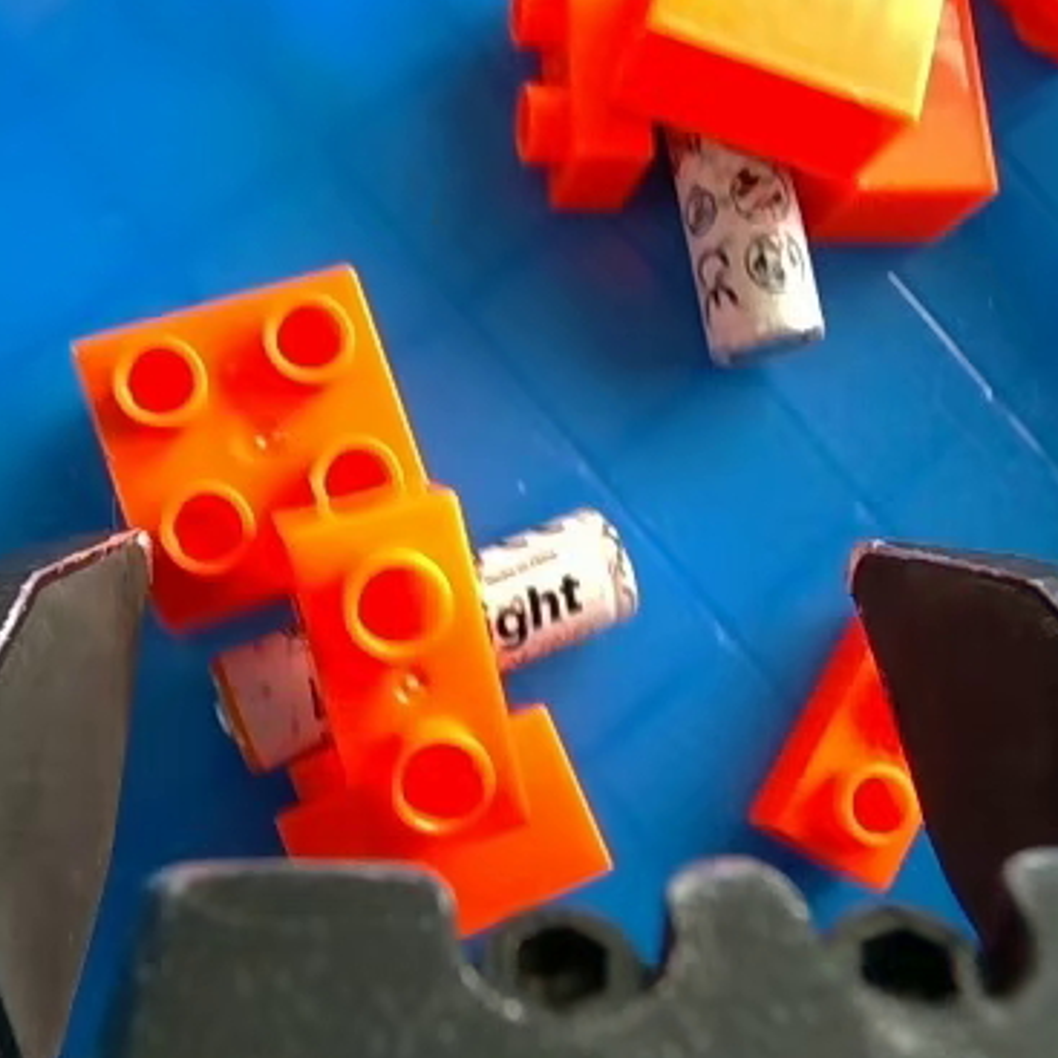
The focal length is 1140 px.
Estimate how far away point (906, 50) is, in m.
0.129
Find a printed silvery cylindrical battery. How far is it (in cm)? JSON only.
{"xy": [557, 578], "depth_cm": 13.3}
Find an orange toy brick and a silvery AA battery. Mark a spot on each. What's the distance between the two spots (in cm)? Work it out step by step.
Orange toy brick: at (249, 405), depth ≈ 12.0 cm
Silvery AA battery: at (742, 223), depth ≈ 14.1 cm
Difference in the image plane ≈ 6.3 cm
Depth difference = 14.1 - 12.0 = 2.1 cm
Total distance = √(difference in the image plane² + depth difference²) = √(6.3² + 2.1²) = 6.6 cm
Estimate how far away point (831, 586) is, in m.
0.150
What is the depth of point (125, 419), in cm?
11.7
